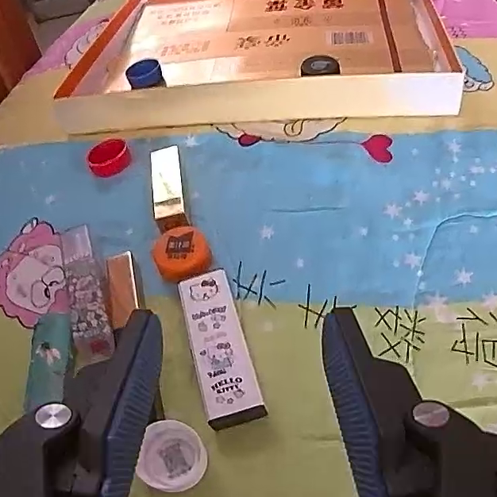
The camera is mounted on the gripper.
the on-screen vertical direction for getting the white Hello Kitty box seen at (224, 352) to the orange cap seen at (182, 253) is up
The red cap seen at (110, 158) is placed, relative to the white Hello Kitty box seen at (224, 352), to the left in this shot.
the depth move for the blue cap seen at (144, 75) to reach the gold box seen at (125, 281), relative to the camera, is closer
